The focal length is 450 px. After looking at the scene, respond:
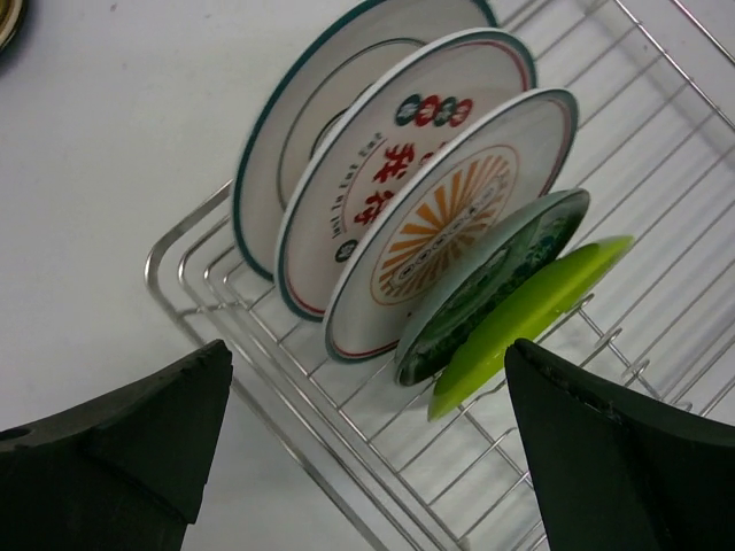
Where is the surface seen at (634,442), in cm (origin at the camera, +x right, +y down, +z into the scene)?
(4.5, 2.8, 7.6)

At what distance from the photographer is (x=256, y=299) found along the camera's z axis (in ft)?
1.057

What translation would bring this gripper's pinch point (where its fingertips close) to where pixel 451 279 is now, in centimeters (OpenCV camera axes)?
(3.6, -2.3, 4.6)

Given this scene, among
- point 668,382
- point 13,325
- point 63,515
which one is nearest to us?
point 63,515

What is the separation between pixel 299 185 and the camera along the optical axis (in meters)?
0.171

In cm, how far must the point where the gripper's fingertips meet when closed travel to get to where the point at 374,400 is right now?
18.3

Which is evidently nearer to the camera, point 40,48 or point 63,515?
point 63,515

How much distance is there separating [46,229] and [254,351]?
0.561 ft

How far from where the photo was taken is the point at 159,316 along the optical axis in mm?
316

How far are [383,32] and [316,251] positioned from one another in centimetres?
10.2

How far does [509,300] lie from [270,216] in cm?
11.7

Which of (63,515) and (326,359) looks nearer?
(63,515)

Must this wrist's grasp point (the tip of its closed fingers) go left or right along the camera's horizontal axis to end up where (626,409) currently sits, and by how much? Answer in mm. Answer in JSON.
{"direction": "right", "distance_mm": 51}

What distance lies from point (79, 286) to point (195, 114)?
0.487ft

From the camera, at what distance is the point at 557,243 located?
0.836 feet

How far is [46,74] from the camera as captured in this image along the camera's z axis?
1.070 feet

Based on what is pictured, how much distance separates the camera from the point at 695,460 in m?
0.062

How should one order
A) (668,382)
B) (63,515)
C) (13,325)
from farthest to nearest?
(668,382)
(13,325)
(63,515)

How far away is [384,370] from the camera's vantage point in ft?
1.058

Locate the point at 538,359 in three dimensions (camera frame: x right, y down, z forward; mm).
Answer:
(44, 22, 121)

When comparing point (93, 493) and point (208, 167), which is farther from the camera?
point (208, 167)

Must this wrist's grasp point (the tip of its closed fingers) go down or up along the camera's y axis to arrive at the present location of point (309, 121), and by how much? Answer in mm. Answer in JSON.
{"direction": "up", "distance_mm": 89}

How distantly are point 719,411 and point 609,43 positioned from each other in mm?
301

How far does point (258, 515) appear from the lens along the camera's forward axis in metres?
0.308

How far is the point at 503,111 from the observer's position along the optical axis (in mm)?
167

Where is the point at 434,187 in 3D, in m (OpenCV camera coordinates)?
(0.028, -0.041, 0.202)

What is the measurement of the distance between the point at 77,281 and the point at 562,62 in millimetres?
401
